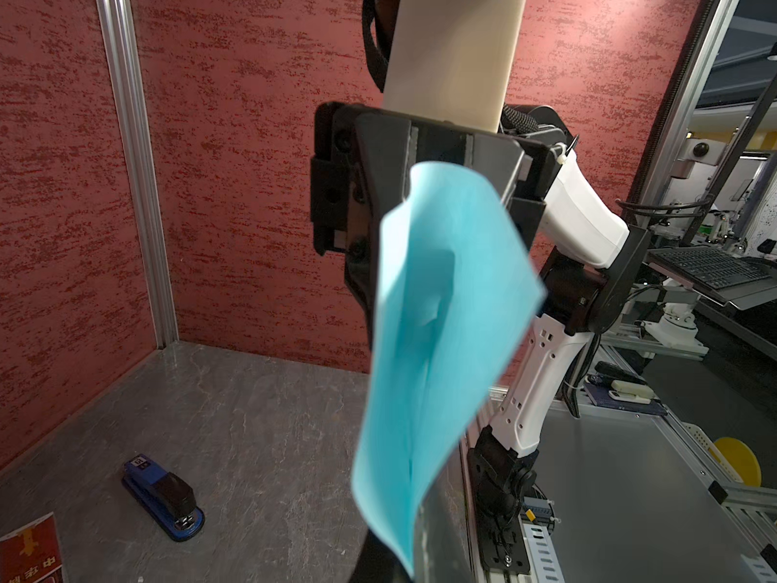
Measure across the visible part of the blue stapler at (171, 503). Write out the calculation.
True span ≈ 15.1 cm
Edge pixels: (132, 458), (197, 532)
Apparent span = √((197 − 132)² + (532 − 458)²) = 98 px
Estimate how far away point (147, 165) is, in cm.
67.8
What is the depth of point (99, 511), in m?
0.466
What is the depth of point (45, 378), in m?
0.562
